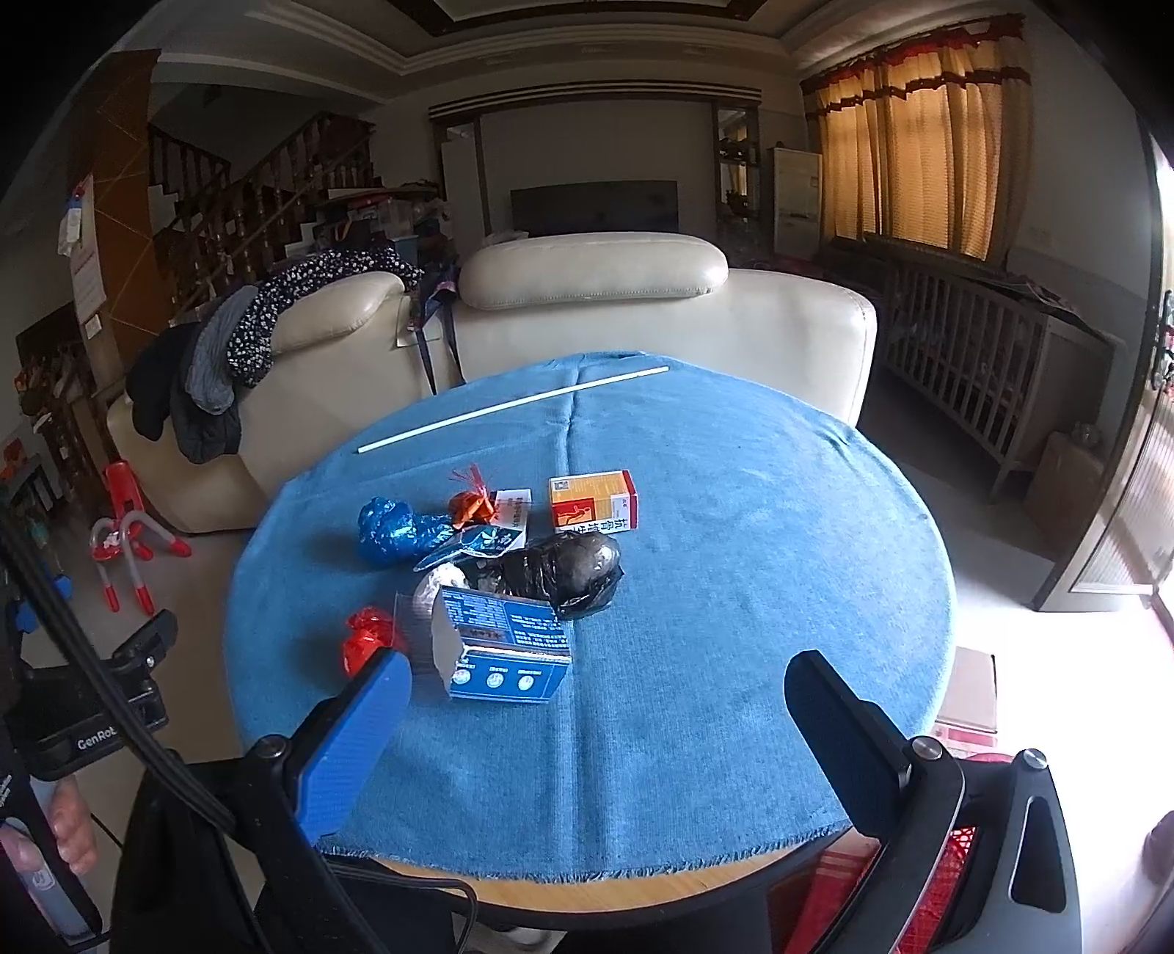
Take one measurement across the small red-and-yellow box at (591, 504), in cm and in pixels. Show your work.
Physical span ≈ 8.4 cm
Opposite edges: (550, 509), (637, 499)
Span in the image = √((637 − 550)² + (509 − 499)²) = 88 px
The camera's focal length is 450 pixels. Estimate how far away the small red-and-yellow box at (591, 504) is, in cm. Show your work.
Depth = focal length × physical span ÷ span in the image = 450 × 8.4 ÷ 88 = 43.0 cm
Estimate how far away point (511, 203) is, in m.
3.79
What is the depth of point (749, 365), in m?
0.84
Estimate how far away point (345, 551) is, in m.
0.45
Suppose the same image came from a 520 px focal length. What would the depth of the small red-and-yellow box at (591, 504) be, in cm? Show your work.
Depth = focal length × physical span ÷ span in the image = 520 × 8.4 ÷ 88 = 49.6 cm
